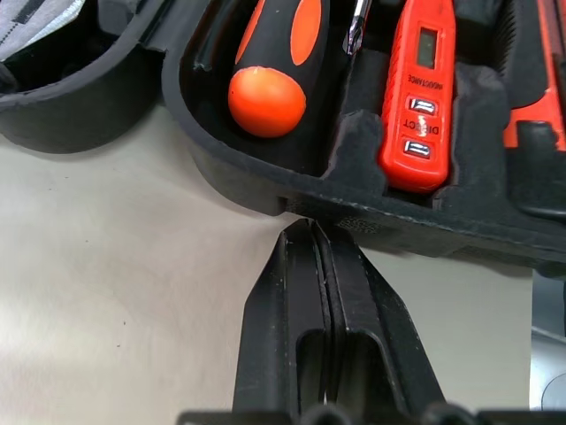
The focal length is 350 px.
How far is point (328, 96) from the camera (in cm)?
10.7
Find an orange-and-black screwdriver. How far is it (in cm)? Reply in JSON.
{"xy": [279, 55], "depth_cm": 9.0}
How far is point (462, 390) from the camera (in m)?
0.090
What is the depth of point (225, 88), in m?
0.098
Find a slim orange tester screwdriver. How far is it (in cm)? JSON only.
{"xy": [413, 157], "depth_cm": 8.4}
